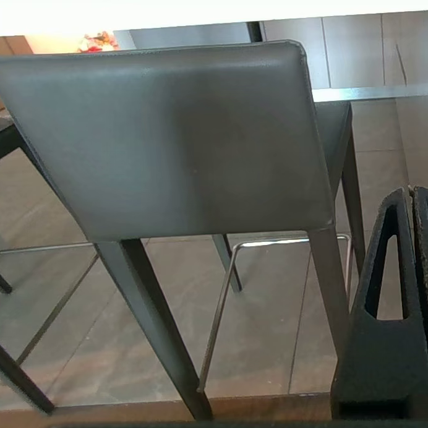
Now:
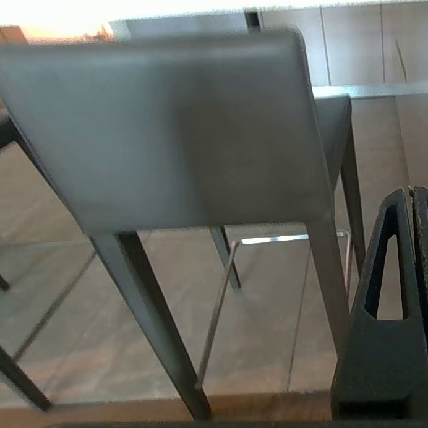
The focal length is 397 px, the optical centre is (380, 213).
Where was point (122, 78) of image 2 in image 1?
[127, 90]
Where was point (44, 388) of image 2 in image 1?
[47, 390]
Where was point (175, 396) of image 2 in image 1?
[177, 399]
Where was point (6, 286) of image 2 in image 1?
[8, 289]
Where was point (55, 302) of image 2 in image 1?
[57, 305]
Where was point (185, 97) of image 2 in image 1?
[189, 108]
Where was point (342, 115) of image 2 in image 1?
[343, 122]
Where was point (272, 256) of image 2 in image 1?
[273, 258]
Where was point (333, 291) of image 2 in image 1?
[333, 297]
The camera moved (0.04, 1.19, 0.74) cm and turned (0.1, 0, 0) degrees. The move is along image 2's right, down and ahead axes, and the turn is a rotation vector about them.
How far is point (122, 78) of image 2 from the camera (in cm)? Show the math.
Same point in image 1: (127, 90)
Lens distortion: too large to triangulate
Depth by eye ≈ 43.4 cm
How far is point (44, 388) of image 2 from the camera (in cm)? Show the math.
Same point in image 1: (47, 390)
Lens distortion: too large to triangulate
Depth by eye ≈ 94.1 cm
